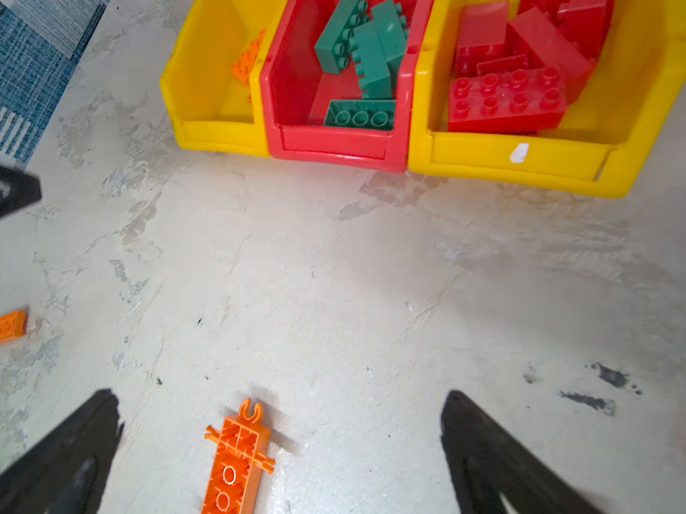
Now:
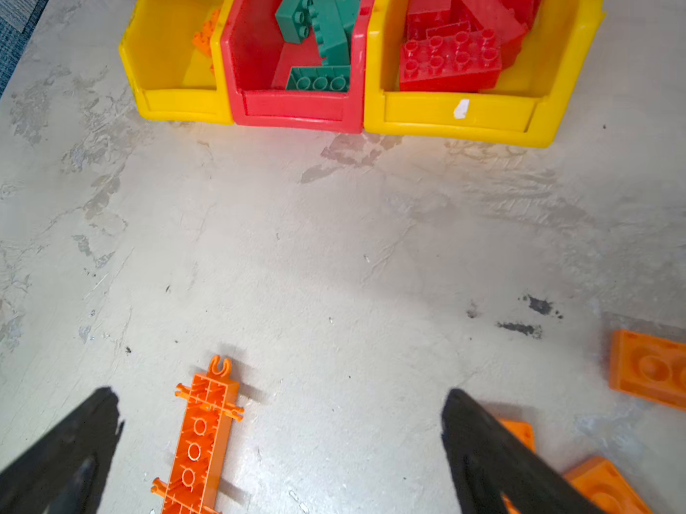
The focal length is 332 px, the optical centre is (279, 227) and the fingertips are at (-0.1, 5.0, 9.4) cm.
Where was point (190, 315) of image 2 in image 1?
[221, 351]
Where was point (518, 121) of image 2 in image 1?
[586, 168]
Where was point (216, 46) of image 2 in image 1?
[256, 81]
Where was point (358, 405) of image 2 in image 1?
[398, 469]
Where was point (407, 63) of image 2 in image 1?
[457, 102]
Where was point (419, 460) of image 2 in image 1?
out of view
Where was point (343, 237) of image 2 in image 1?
[383, 281]
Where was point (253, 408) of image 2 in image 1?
[284, 459]
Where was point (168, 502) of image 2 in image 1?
out of view
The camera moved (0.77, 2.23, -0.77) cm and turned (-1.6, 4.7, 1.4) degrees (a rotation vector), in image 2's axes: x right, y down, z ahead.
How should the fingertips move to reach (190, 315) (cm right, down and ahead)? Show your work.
Same point in image 1: (221, 351)
Lens distortion: small, but non-square pixels can throw off triangulation
Estimated depth ≈ 30.2 cm
Right of the camera ≈ -8.1 cm
Down from the camera ≈ 7.6 cm
From the fingertips = (right, down, depth) - fingertips = (-8.1, 7.6, 30.2) - (-0.1, 5.0, 9.4) = (-8.0, 2.6, 20.8) cm
If I closed now, would that point be between the fingertips? no
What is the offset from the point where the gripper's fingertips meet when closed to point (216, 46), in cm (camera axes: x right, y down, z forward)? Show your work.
Same point in image 1: (256, 81)
Lens distortion: small
Corrected for the turn = (256, 81) rotated by (1.6, -4.7, -1.4) degrees = (224, 69)
Disparity in y = 69 - 46 = 23 px
Pixels from centre = 69 - 227 = -158 px
Depth = (focal length × move down - pixels from centre × move ahead) / disparity = (332 × 2.23 - (-158) × (-0.77)) / 23 = (740.36 - 121.66) / 23 = 618.7 / 23 = 26.9 cm
Right of the camera ≈ -5.1 cm
Down from the camera ≈ -13.7 cm
From the fingertips = (right, down, depth) - fingertips = (-5.1, -13.7, 26.9) - (-0.1, 5.0, 9.4) = (-5.0, -18.7, 17.5) cm
If I closed now, would that point be between the fingertips? no
